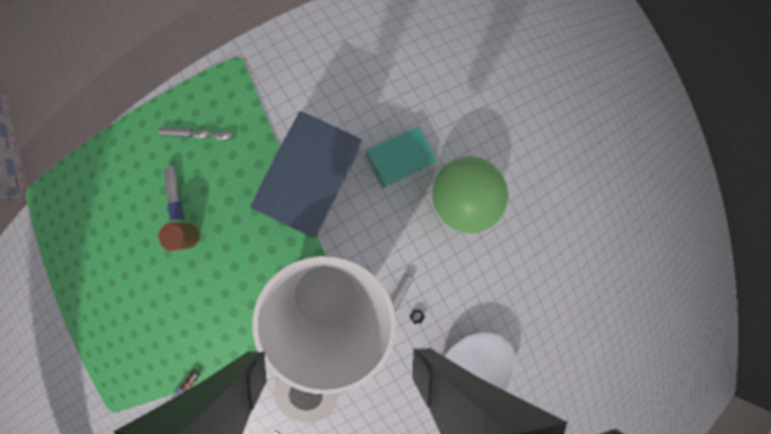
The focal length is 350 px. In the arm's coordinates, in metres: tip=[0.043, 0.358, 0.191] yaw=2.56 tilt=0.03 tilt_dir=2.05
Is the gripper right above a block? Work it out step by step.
Block: pixel (307, 175)
Going straight down, the gripper lands at: (333, 299)
Error right in the picture ≈ -0.017 m
Error up in the picture ≈ 0.099 m
Picture right, in the arm's axes = (cos(yaw), sin(yaw)) = (cos(2.56), sin(2.56)) = (-0.836, 0.549)
Picture up, in the arm's axes = (-sin(yaw), cos(yaw)) = (-0.549, -0.836)
Move = error right * picture right + error up * picture up = -0.017 * (-0.836, 0.549) + 0.099 * (-0.549, -0.836) = (-0.040, -0.092) m
Goal = tip + move = (0.043, 0.358) + (-0.040, -0.092) = (0.003, 0.266) m
Length of the move = sqrt((-0.040)^2 + (-0.092)^2) = 0.100 m
Lined up (within 0.02 m)? 0.100 >= 0.02, so no
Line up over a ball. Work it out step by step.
Ball: pixel (470, 195)
Going straight down, the gripper lands at: (333, 299)
Error right in the picture ≈ 0.104 m
Error up in the picture ≈ 0.088 m
Picture right, in the arm's axes = (cos(yaw), sin(yaw)) = (cos(2.56), sin(2.56)) = (-0.836, 0.549)
Picture up, in the arm's axes = (-sin(yaw), cos(yaw)) = (-0.549, -0.836)
Move = error right * picture right + error up * picture up = 0.104 * (-0.836, 0.549) + 0.088 * (-0.549, -0.836) = (-0.135, -0.016) m
Goal = tip + move = (0.043, 0.358) + (-0.135, -0.016) = (-0.092, 0.342) m
Length of the move = sqrt((-0.135)^2 + (-0.016)^2) = 0.136 m
Lined up before moving (within 0.02 m)? 0.136 >= 0.02, so no
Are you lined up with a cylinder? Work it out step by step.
Cylinder: pixel (179, 235)
Going straight down, the gripper lands at: (333, 299)
Error right in the picture ≈ -0.127 m
Error up in the picture ≈ 0.060 m
Picture right, in the arm's axes = (cos(yaw), sin(yaw)) = (cos(2.56), sin(2.56)) = (-0.836, 0.549)
Picture up, in the arm's axes = (-sin(yaw), cos(yaw)) = (-0.549, -0.836)
Move = error right * picture right + error up * picture up = -0.127 * (-0.836, 0.549) + 0.060 * (-0.549, -0.836) = (0.073, -0.120) m
Goal = tip + move = (0.043, 0.358) + (0.073, -0.120) = (0.116, 0.238) m
Length of the move = sqrt(0.073^2 + (-0.120)^2) = 0.140 m
Lined up (within 0.02 m)? 0.140 >= 0.02, so no
